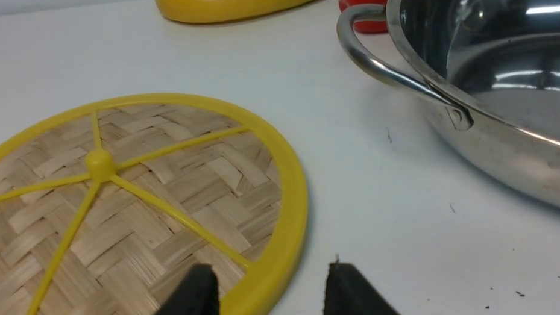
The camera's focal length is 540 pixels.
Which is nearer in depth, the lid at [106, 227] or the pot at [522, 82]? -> lid
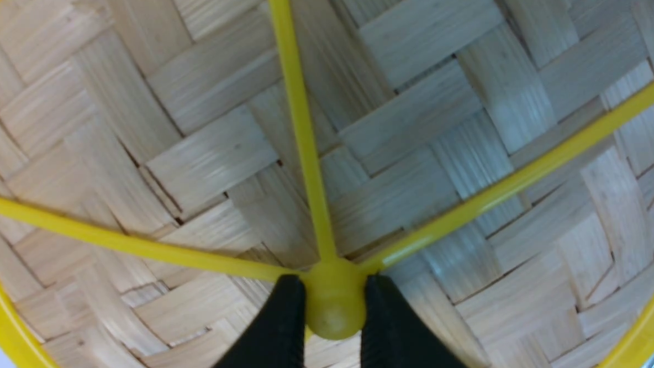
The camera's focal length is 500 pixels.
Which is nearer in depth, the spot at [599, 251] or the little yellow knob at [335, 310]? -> little yellow knob at [335, 310]
